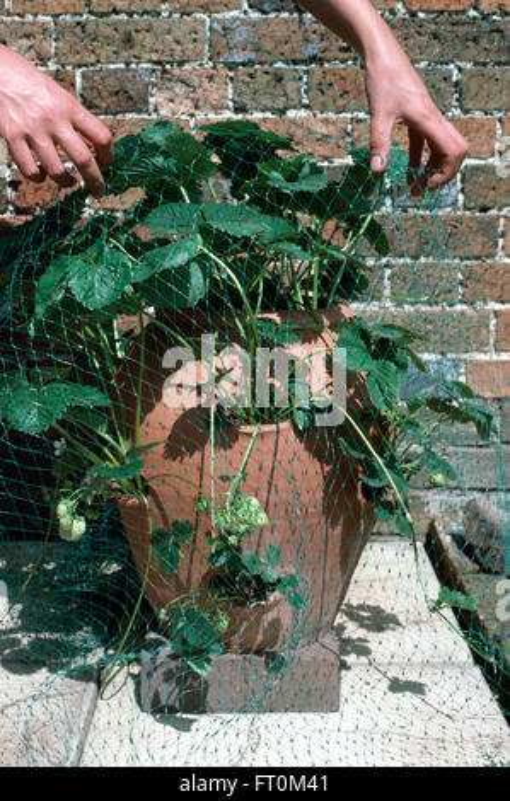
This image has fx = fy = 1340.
Measured end to end, the stone block at pixel <241, 680> is approximately 0.23 metres.
Tip to tip, the red brick at pixel <307, 133> measures about 0.21 metres.
In real life, the green leaf at pixel <239, 220> is about 0.09 metres long.
The stone block at pixel <241, 680> appears at a camera distance of 1.55 metres.
Depth comparison of the terracotta pot and the red brick at pixel <307, 133>: the farther is the red brick.
The span of the terracotta pot from edge to edge is 0.32 metres.
